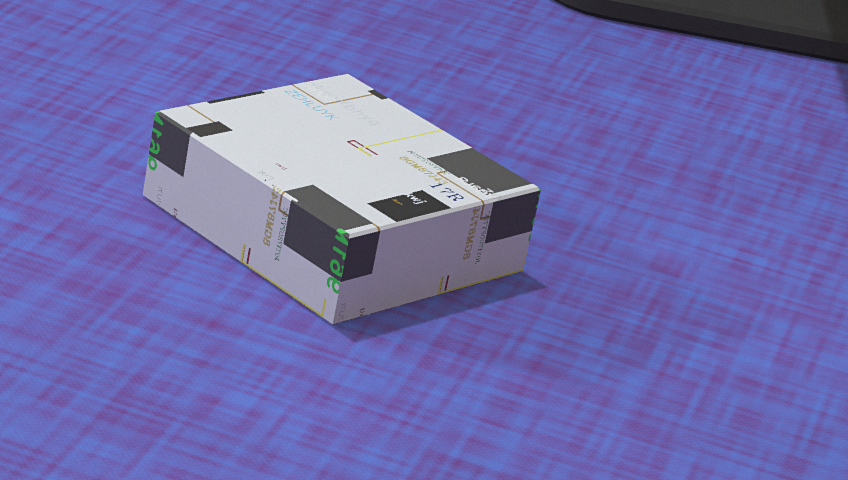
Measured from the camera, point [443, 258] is 29.1 inches away.
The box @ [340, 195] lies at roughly 28.7 inches from the camera.
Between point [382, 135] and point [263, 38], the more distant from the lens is point [263, 38].
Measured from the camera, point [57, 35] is 33.9 inches away.
